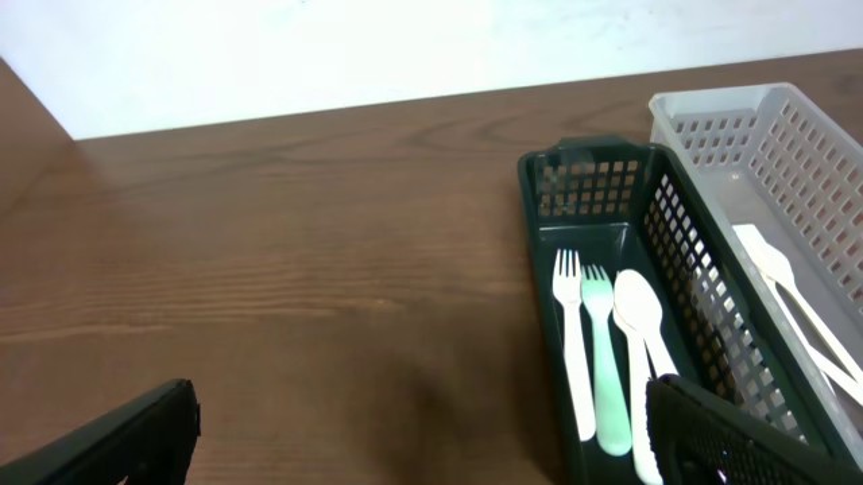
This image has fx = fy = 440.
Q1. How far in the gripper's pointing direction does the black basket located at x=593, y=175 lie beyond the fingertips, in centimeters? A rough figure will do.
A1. about 30 cm

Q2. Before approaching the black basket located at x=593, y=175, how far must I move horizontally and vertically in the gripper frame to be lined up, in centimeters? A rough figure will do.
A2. right: 14 cm and down: 4 cm

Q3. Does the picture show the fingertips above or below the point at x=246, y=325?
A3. below

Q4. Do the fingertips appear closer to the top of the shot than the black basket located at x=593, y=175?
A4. no

